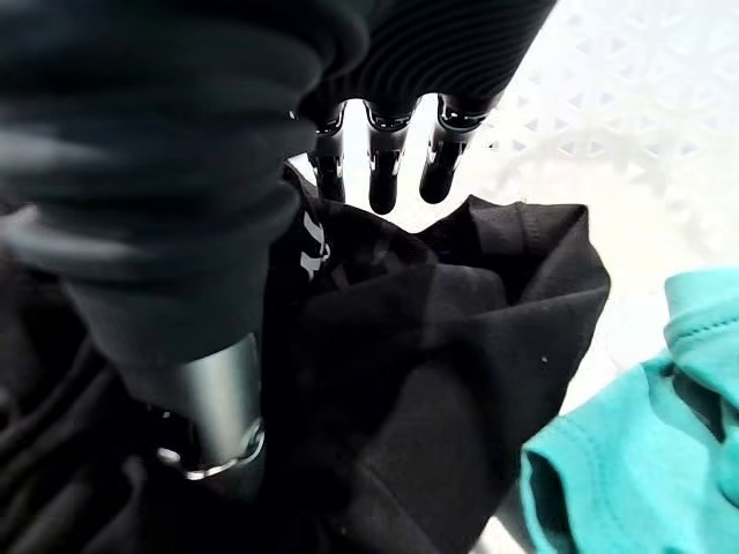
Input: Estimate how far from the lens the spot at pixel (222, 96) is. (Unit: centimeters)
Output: 4.8 cm
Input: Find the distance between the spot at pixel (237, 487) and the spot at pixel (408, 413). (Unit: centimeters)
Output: 5.8 cm
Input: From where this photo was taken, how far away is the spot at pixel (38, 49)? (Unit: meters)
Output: 0.039 m
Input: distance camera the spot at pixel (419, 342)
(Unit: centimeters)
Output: 13.6 cm
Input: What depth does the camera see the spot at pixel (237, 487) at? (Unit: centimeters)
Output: 9.2 cm
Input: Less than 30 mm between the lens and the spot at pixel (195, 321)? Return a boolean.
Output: False
